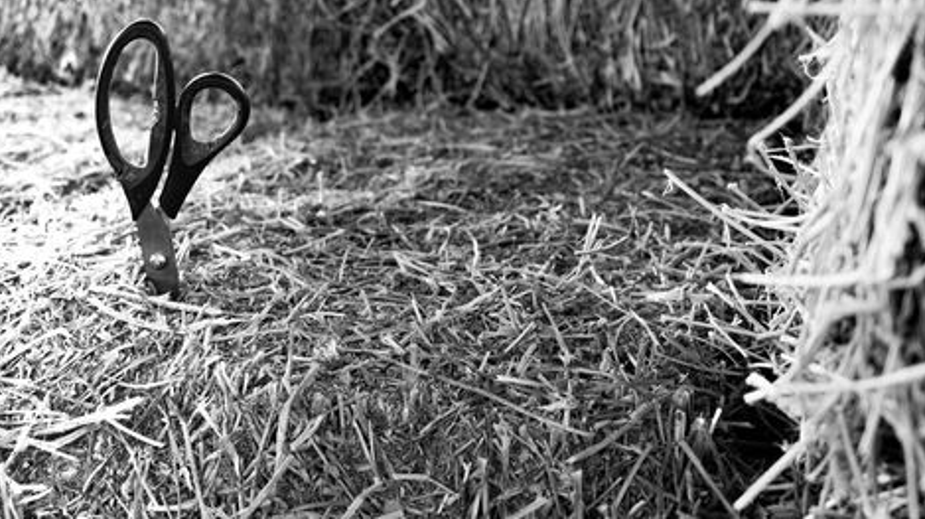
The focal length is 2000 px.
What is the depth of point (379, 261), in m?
1.06
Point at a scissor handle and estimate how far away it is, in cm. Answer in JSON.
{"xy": [160, 123], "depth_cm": 98.7}
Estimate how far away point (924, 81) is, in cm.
71.9
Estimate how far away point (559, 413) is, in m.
0.91
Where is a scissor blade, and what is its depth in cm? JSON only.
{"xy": [158, 251], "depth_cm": 99.9}
